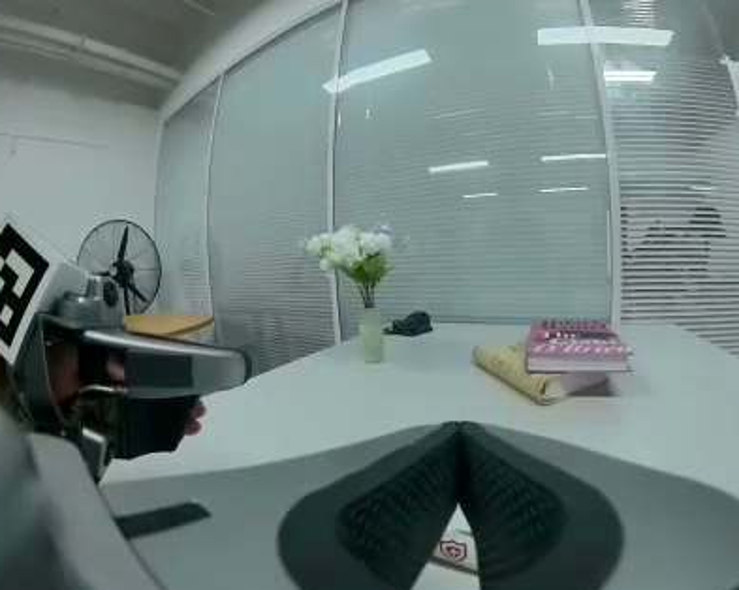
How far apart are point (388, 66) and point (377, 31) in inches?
10.20

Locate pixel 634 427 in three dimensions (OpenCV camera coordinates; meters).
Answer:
(0.316, 0.177, 0.234)

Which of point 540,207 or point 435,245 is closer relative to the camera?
point 540,207

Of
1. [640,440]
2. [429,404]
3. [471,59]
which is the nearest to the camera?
[640,440]

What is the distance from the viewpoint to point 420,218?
1.036 m

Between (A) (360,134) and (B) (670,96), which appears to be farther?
(A) (360,134)

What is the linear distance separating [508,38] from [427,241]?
2.865 ft

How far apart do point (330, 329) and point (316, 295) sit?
16.8cm

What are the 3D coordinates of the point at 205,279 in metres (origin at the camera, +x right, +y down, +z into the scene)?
(-1.140, -0.102, 1.974)

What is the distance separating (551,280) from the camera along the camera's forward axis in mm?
792

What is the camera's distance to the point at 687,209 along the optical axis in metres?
0.504

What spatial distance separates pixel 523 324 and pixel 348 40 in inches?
61.44

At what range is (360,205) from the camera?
1.184 metres

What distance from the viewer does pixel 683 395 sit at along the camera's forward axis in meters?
0.244

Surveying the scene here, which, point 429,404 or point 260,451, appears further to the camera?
point 429,404

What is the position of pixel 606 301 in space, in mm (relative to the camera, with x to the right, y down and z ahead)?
(743, 27, 693)

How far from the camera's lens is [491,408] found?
0.375 meters

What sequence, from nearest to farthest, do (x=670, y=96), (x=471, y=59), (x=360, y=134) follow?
(x=670, y=96), (x=471, y=59), (x=360, y=134)

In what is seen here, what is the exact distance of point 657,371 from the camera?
1.104 feet

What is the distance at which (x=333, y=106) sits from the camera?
122.6 cm

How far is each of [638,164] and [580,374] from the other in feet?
2.599

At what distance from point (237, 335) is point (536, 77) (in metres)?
2.032

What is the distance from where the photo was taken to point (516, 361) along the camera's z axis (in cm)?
42.5
